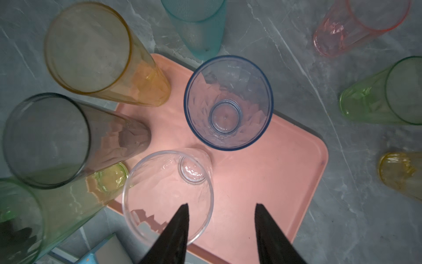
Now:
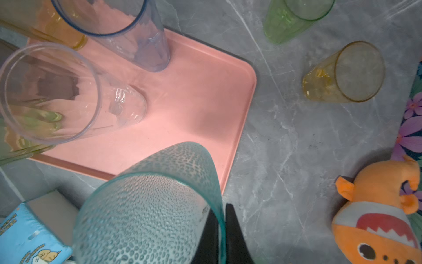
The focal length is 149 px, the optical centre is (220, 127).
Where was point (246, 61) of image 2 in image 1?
[317, 134]
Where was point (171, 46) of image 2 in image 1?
[242, 111]
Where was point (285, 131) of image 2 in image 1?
[353, 215]
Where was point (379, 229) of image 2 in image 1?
out of view
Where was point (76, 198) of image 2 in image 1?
[130, 246]
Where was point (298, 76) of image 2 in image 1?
[372, 156]
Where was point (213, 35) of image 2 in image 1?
[285, 104]
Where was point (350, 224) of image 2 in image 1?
out of view
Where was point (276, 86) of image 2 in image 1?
[347, 164]
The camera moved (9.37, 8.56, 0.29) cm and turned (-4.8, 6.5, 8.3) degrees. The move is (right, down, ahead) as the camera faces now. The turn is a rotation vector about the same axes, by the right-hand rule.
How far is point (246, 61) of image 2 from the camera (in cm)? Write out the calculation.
In image 1: (317, 134)
Lens distortion: small
Without the rotation = (317, 134) rotated by (4.8, -6.5, -8.3) degrees = (294, 109)
Parallax in x = 294 − 246 = 48 px
Pixels from centre = 294 − 220 = 74 px
Depth = (focal length × move right − pixels from centre × move ahead) ÷ parallax = (149 × 9.37 − 74 × 0.29) ÷ 48 = (1396.13 − 21.46) ÷ 48 = 1374.67 ÷ 48 = 28.6 cm
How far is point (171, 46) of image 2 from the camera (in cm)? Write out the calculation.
In image 1: (242, 111)
Lens distortion: small, but non-square pixels can throw off triangulation
Depth ≈ 27.1 cm
